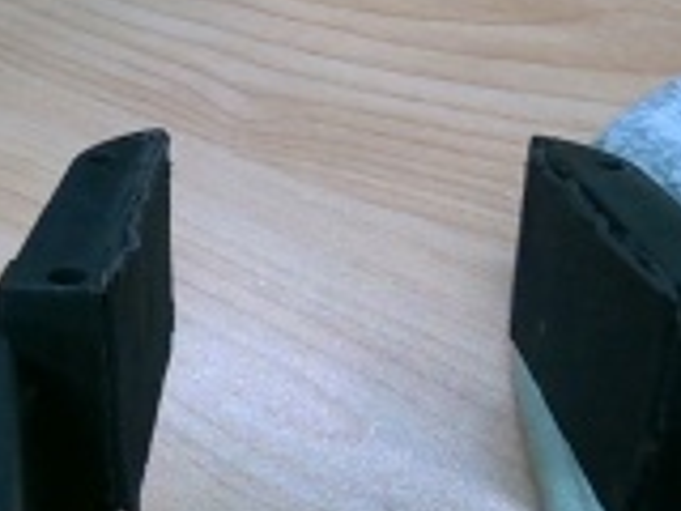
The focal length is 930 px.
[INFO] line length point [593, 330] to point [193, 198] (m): 0.117
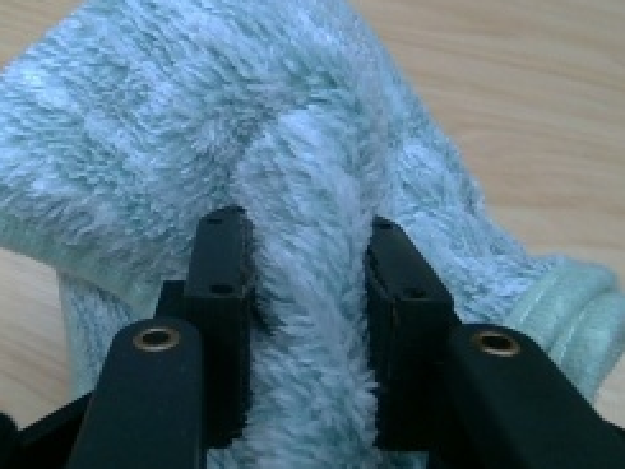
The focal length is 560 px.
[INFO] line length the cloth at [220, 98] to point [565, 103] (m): 0.177
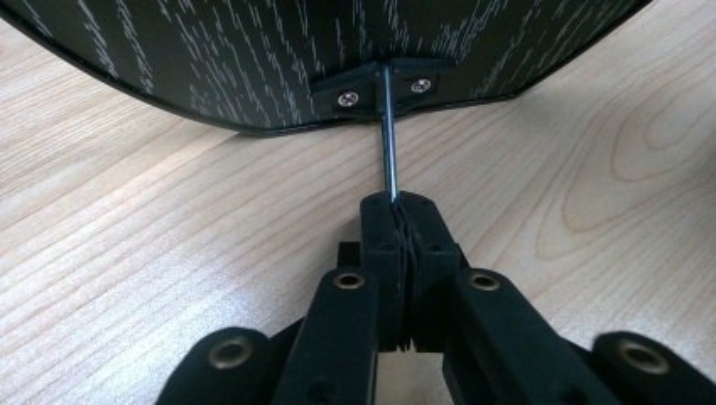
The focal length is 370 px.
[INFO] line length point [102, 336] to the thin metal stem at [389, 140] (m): 0.097
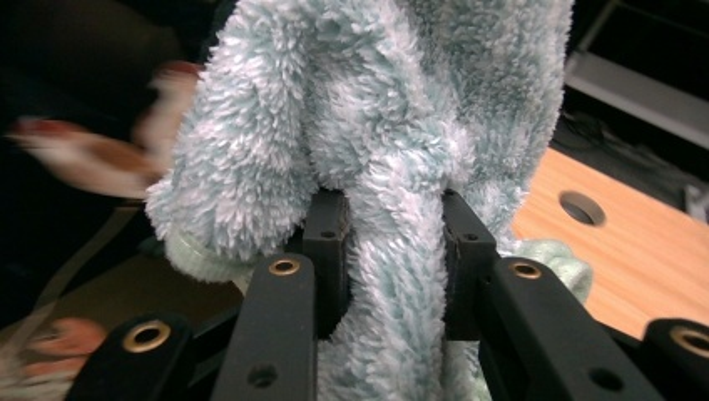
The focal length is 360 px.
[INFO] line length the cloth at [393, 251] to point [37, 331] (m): 0.130
